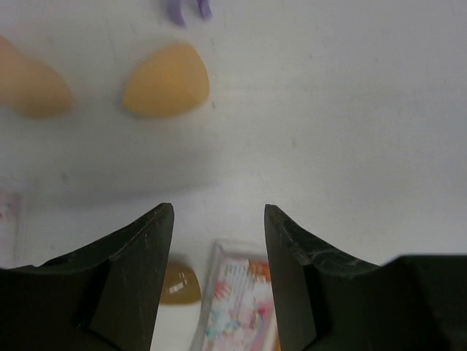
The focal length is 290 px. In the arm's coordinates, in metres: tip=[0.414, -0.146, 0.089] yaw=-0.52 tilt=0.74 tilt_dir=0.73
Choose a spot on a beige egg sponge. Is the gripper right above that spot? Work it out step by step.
Beige egg sponge: pixel (168, 85)
Spot straight below the gripper: (197, 184)
Error right in the image: about -0.021 m
Error up in the image: about 0.064 m
Image right, in the arm's axes = (cos(yaw), sin(yaw)) = (cos(-0.52), sin(-0.52)) = (0.868, -0.497)
Image up, in the arm's axes = (-sin(yaw), cos(yaw)) = (0.497, 0.868)
Move = error right * image right + error up * image up = -0.021 * (0.868, -0.497) + 0.064 * (0.497, 0.868) = (0.014, 0.066) m
Goal = tip + move = (0.414, -0.146) + (0.014, 0.066) = (0.428, -0.080) m
Length of the move = sqrt(0.014^2 + 0.066^2) = 0.067 m
Lined up (within 0.02 m)? 0.067 >= 0.02, so no
